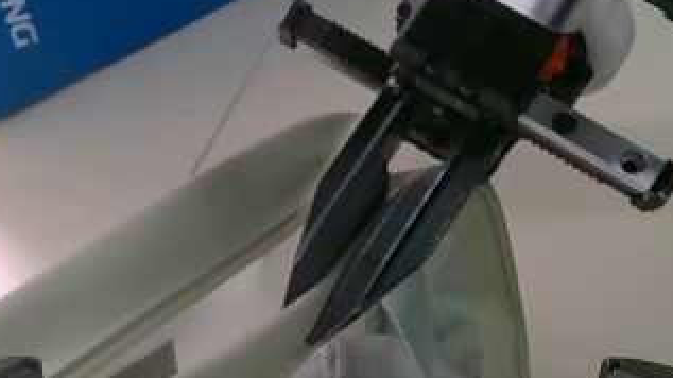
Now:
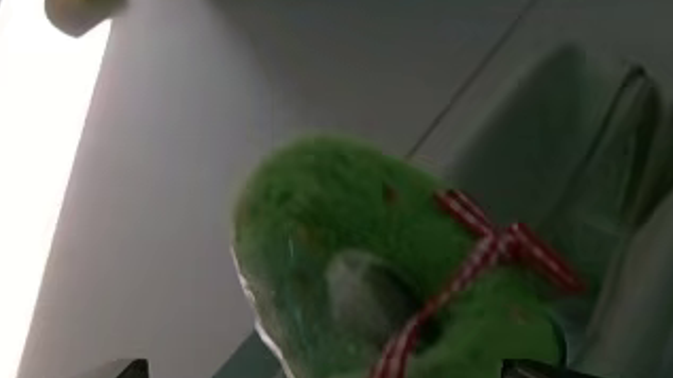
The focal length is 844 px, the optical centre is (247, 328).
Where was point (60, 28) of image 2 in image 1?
out of view
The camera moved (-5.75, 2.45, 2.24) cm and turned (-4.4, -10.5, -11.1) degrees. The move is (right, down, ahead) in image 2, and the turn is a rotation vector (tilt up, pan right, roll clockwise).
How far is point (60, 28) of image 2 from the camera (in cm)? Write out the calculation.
In image 1: out of view, so can't triangulate
Depth by eye ≈ 58.8 cm
